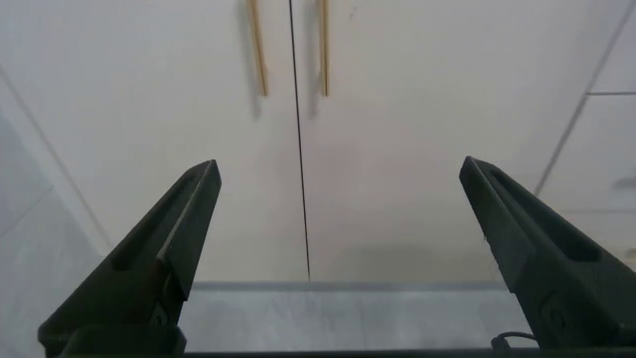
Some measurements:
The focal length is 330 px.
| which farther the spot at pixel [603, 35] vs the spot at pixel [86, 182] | The spot at pixel [86, 182]. |
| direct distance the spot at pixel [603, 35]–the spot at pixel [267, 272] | 27 inches. |
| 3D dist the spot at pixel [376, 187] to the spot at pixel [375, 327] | 16 inches. |
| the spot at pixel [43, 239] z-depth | 21 inches. |
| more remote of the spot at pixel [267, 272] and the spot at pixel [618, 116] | The spot at pixel [267, 272]. |
